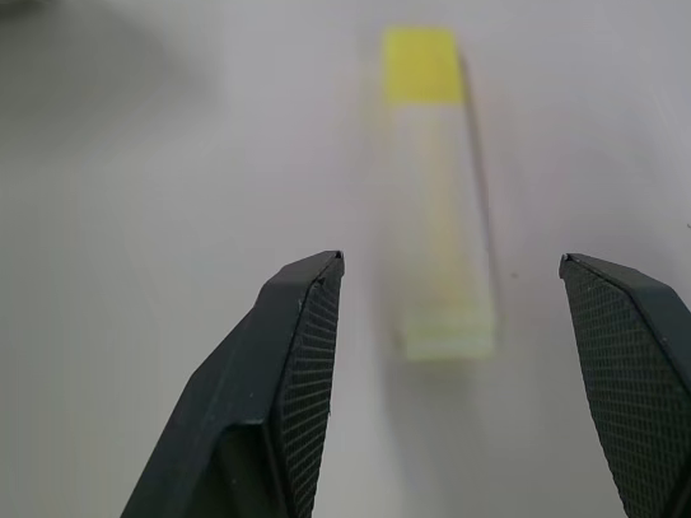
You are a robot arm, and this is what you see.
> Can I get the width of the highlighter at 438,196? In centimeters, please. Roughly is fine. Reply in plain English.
The highlighter at 438,196 is approximately 3cm in width.
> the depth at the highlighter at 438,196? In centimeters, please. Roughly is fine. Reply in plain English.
The depth at the highlighter at 438,196 is 15cm.
